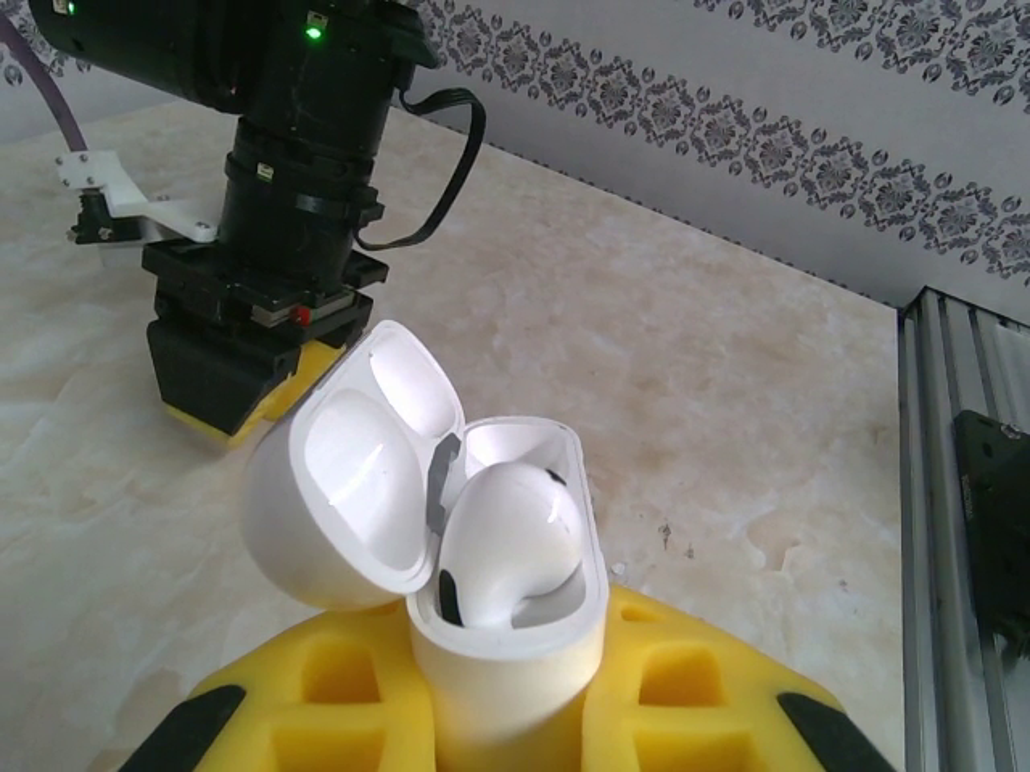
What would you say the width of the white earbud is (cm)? ~1.5 cm.
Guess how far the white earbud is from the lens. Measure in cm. ~6.3 cm.
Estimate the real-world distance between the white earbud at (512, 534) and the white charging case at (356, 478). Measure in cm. ~1.7 cm.
